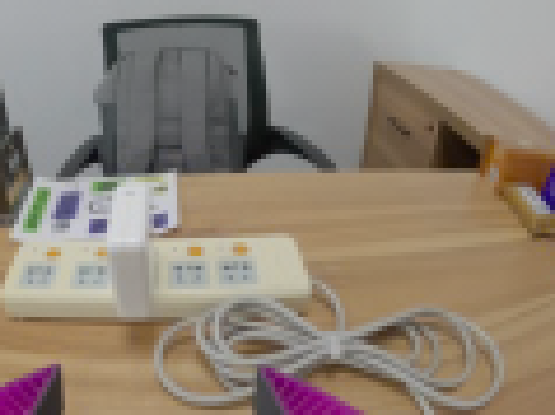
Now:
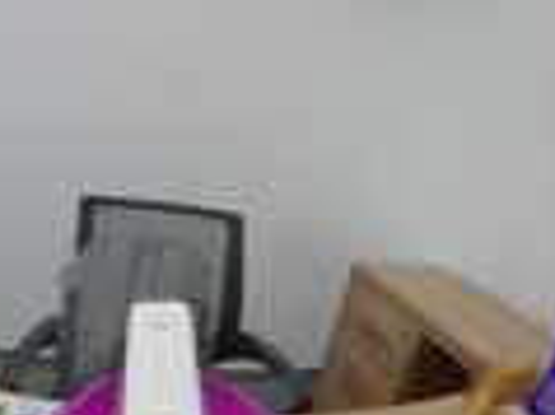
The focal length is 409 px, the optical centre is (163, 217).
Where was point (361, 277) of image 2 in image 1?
[383, 75]
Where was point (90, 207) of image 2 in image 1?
[113, 32]
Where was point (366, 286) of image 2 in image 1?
[388, 83]
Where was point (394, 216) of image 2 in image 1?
[416, 24]
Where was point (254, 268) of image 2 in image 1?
[284, 76]
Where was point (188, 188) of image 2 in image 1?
[208, 7]
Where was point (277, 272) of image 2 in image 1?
[307, 79]
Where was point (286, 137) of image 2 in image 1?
out of view
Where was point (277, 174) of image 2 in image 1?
out of view
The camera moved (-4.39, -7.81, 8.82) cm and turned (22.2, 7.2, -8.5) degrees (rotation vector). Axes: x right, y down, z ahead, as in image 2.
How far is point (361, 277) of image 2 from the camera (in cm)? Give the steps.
Same point in image 1: (383, 75)
Lens distortion: too large to triangulate
Depth by eye ≈ 113.5 cm
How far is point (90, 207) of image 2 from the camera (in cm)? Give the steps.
Same point in image 1: (113, 32)
Lens distortion: too large to triangulate
Depth by eye ≈ 97.2 cm
